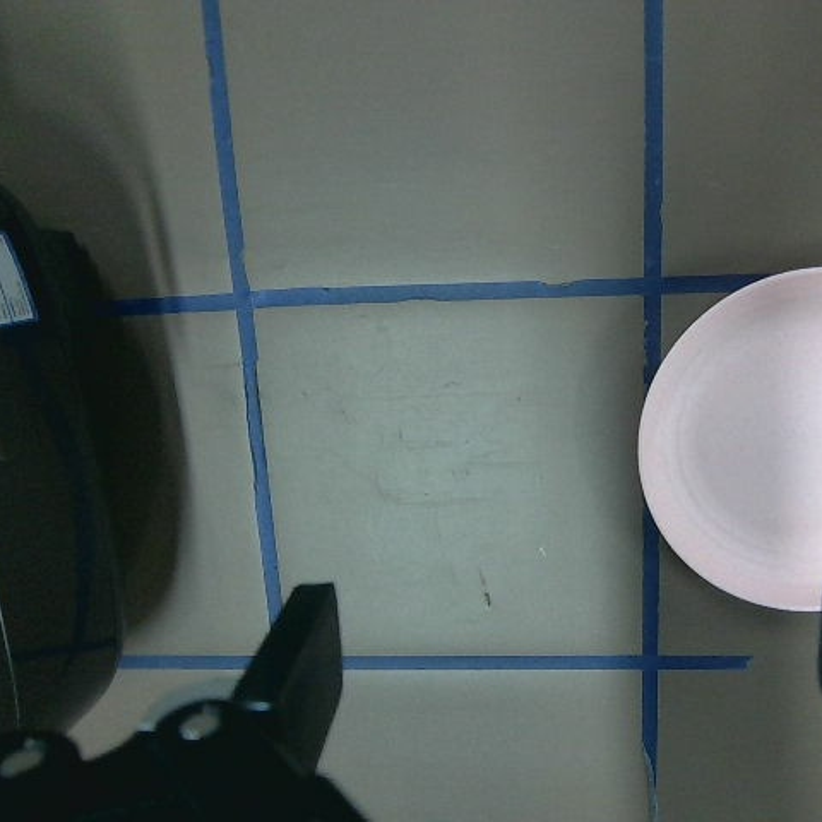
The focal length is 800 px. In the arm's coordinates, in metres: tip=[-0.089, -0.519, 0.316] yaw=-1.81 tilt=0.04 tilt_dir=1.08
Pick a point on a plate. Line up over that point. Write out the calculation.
Plate: pixel (821, 423)
Where the gripper would land: (574, 368)
Error right in the image ≈ 0.143 m
Error up in the image ≈ -0.033 m
Image right, in the arm's axes = (cos(yaw), sin(yaw)) = (cos(-1.81), sin(-1.81)) = (-0.237, -0.972)
Image up, in the arm's axes = (-sin(yaw), cos(yaw)) = (0.972, -0.237)
Move = error right · image right + error up · image up = 0.143 · (-0.237, -0.972) + (-0.033) · (0.972, -0.237) = (-0.066, -0.131) m
Goal = tip + move = (-0.089, -0.519) + (-0.066, -0.131) = (-0.155, -0.650) m
Distance to move = √((-0.066)² + (-0.131)²) = 0.147 m
Lined up already (within 0.02 m)? 0.147 ≥ 0.02, so no
